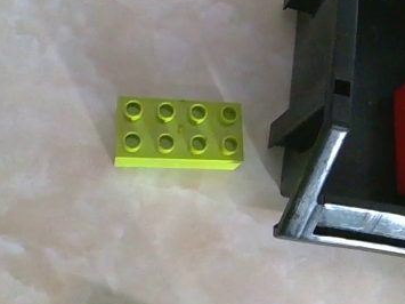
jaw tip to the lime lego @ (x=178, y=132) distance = 0.134 metres
